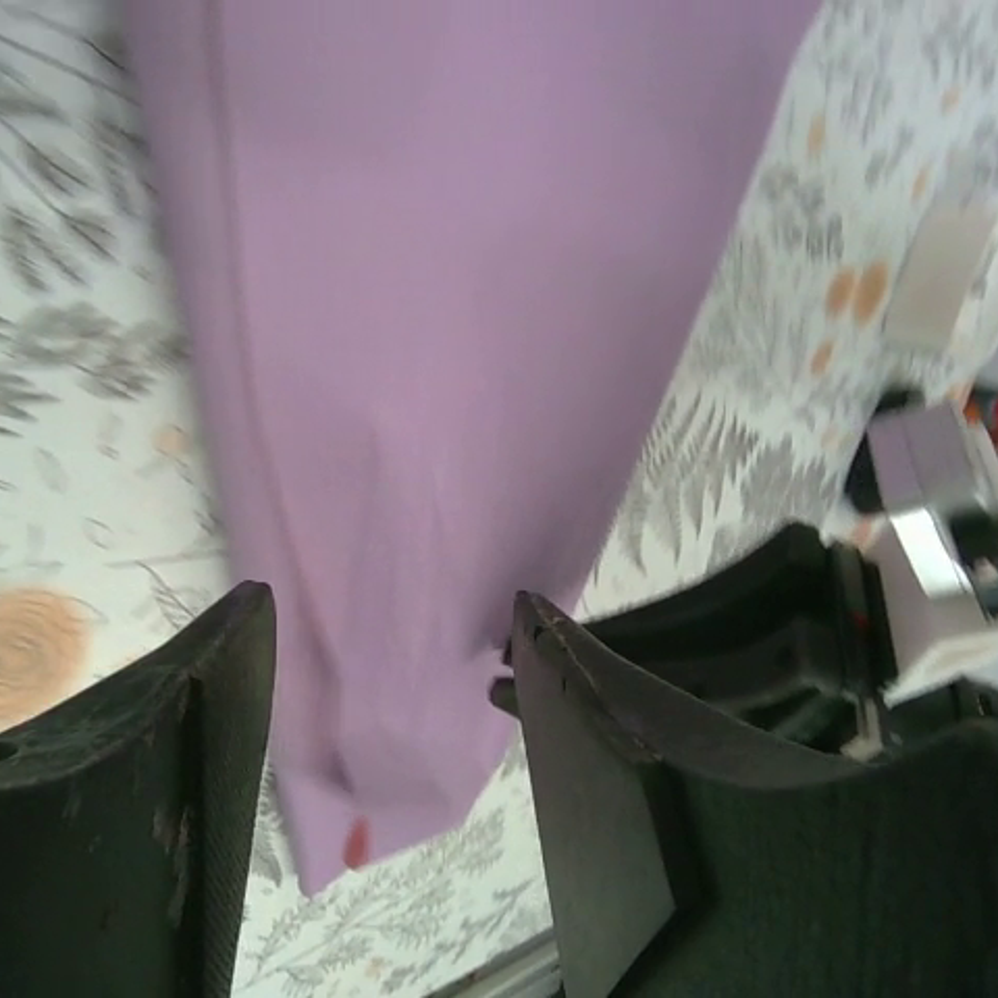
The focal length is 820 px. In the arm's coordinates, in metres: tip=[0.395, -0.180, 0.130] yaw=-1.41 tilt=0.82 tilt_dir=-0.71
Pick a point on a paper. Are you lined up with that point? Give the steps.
Paper: at (435, 312)
Spot straight below the gripper: (139, 450)
Gap right in the image ~ 0.100 m
Gap up in the image ~ 0.030 m
Image right, in the arm's axes = (cos(yaw), sin(yaw)) = (cos(-1.41), sin(-1.41)) = (0.160, -0.987)
Image up, in the arm's axes = (-sin(yaw), cos(yaw)) = (0.987, 0.160)
Move = gap right * image right + gap up * image up = 0.100 * (0.160, -0.987) + 0.030 * (0.987, 0.160) = (0.046, -0.094) m
Goal = tip + move = (0.395, -0.180) + (0.046, -0.094) = (0.441, -0.274) m
Length of the move = sqrt(0.046**2 + (-0.094)**2) = 0.105 m
Lined up (within 0.02 m)? 0.105 >= 0.02, so no
